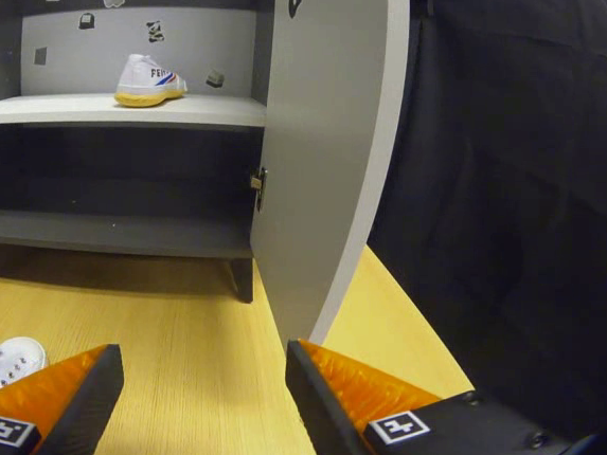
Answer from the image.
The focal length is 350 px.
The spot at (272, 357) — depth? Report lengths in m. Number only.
0.455
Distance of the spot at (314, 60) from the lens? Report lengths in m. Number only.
0.246
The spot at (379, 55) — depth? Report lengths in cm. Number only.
16.1
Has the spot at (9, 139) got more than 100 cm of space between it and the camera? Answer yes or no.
no
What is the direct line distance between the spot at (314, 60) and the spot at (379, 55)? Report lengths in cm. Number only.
10.3
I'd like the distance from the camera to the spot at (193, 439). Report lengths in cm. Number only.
30.4
